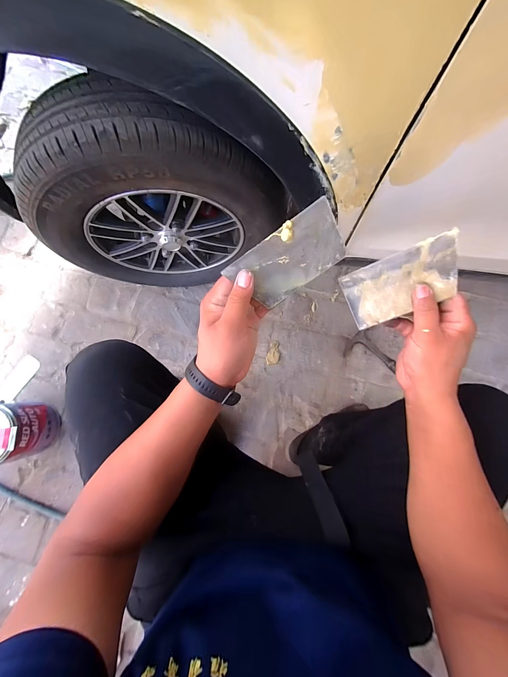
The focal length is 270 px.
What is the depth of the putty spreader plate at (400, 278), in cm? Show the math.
Edges: (347, 305), (457, 259)
True span ≈ 14.9 cm
Apparent span = √((457 - 347)² + (305 - 259)²) = 119 px
Depth = focal length × true span / apparent span = 270 × 14.9 / 119 = 33.8 cm
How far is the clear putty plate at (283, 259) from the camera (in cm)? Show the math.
Edges: (223, 276), (329, 201)
True span ≈ 14.5 cm
Apparent span = √((329 - 223)² + (276 - 201)²) = 130 px
Depth = focal length × true span / apparent span = 270 × 14.5 / 130 = 30.1 cm
